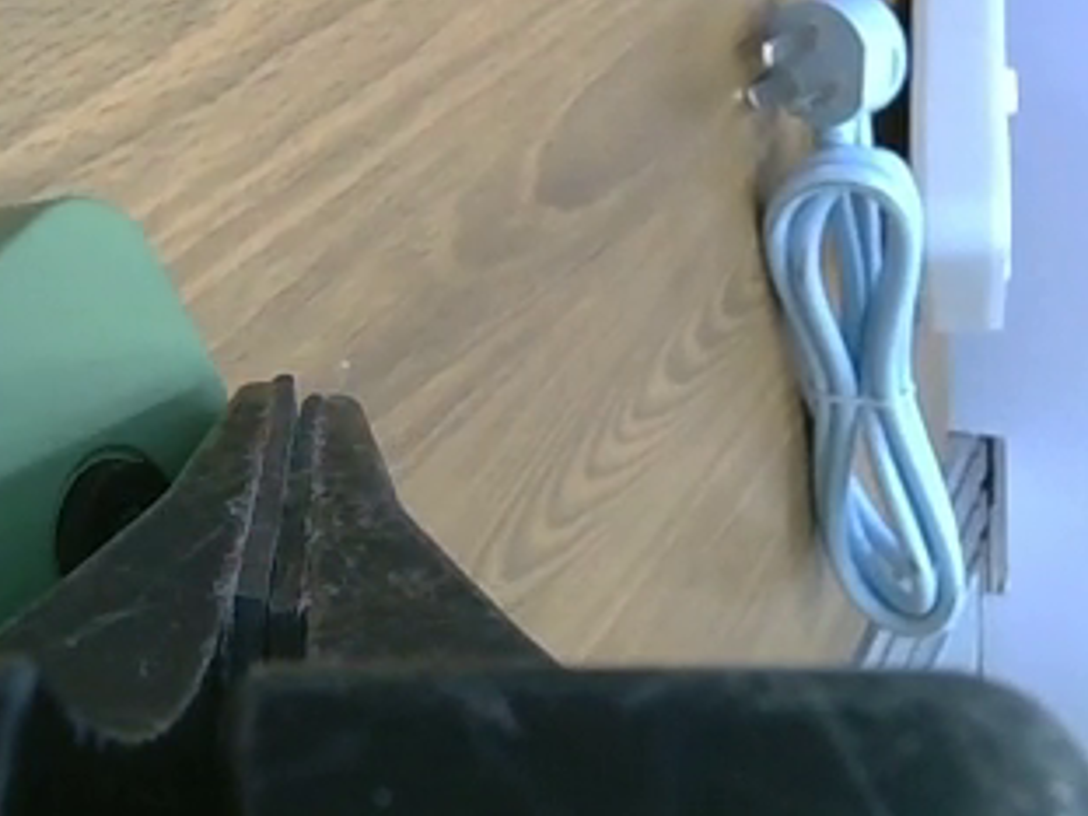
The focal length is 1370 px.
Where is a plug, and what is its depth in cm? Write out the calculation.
Location: (834, 54)
Endpoints: (766, 35), (902, 80)
Span in pixels = sqrt((902 - 766)^2 + (80 - 35)^2) = 143 px
Real span: about 3.9 cm
Depth = focal length * real span / span in pixels = 1370 * 3.9 / 143 = 37.4 cm
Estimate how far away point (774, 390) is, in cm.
41.6
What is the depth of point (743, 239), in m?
0.382
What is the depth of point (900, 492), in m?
0.427
